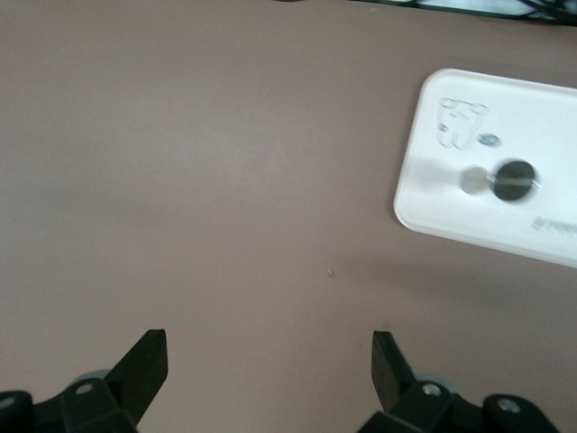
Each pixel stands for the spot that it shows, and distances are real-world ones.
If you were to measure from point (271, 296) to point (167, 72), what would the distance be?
382 mm

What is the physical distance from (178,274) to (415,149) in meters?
0.413

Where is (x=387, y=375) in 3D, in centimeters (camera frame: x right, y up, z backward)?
(3.4, -5.6, -12.4)

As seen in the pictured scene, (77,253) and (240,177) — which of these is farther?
(77,253)

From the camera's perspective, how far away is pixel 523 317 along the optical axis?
49.5 cm

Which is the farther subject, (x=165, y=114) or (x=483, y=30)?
(x=165, y=114)

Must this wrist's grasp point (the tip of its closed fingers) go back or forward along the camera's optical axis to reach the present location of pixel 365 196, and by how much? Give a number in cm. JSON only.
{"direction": "forward", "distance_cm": 34.6}

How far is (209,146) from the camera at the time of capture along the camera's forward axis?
1.764 feet

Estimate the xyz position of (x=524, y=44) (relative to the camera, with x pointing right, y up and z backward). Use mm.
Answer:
(307, 232, -457)

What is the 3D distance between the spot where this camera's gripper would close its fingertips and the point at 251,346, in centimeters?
42.7

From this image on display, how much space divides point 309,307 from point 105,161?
1.330 feet

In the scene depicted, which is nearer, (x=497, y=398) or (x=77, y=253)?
(x=497, y=398)

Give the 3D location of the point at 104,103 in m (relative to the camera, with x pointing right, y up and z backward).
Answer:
(-0.300, 0.188, -0.556)

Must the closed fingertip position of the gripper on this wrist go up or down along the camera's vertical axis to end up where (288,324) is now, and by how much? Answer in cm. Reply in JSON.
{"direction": "down", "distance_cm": 10.1}

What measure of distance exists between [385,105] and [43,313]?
672 millimetres

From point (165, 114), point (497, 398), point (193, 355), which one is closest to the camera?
point (497, 398)

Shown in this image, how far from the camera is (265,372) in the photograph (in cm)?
56.4

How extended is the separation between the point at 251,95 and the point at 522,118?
0.377 m

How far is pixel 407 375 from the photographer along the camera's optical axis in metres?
0.116

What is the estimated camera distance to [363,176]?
508 millimetres

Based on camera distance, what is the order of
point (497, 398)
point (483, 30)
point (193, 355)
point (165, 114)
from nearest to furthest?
point (497, 398) → point (483, 30) → point (165, 114) → point (193, 355)

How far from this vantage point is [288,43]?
0.504 m

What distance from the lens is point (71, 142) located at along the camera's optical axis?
0.572 metres

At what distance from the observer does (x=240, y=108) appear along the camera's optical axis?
1.720 ft

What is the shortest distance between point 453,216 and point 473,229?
0.113 ft

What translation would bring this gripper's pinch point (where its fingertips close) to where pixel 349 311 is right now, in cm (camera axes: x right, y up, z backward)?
(9.9, -7.7, -36.8)

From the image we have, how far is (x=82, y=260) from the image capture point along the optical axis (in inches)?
23.32
